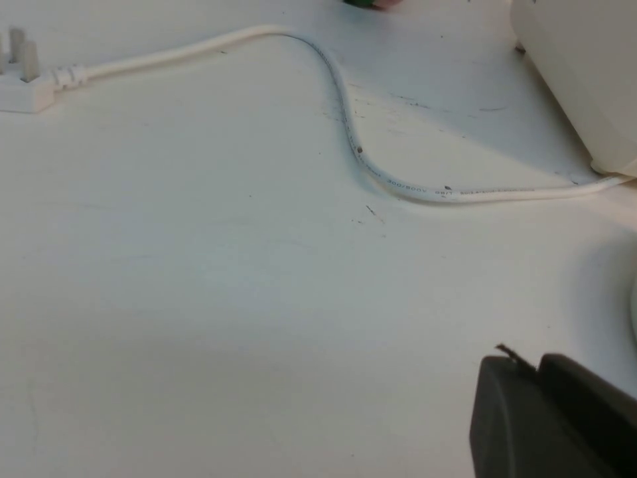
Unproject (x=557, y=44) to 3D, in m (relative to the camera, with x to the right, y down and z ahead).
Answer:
(0.180, -0.147, 0.464)

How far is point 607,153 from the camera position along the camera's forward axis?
1.307ft

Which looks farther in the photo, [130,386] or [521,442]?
[130,386]

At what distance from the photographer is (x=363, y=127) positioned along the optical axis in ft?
1.182

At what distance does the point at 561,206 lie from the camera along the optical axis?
1.239ft

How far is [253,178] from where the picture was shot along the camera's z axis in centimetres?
28.8

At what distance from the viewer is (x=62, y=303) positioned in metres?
0.204

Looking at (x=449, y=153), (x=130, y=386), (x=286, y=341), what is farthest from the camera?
(x=449, y=153)

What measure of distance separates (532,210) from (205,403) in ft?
0.801

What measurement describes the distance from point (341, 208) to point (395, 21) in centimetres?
25.8

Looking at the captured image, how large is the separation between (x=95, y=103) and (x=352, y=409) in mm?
187

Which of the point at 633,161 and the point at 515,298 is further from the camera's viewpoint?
the point at 633,161

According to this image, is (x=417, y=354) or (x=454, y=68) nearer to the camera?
(x=417, y=354)

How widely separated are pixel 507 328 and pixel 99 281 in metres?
0.181

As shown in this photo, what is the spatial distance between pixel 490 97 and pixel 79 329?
0.356m

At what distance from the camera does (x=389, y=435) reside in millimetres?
217

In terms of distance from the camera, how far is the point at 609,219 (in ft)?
1.269

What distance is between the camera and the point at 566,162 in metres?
0.420

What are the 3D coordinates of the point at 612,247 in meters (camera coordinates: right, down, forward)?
(0.173, 0.005, 0.362)

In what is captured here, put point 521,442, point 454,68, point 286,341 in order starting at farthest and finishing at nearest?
point 454,68, point 286,341, point 521,442

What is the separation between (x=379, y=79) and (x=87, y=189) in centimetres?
23.2

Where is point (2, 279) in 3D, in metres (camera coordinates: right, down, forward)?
(-0.108, 0.014, 0.202)

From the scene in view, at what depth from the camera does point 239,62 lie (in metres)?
0.359
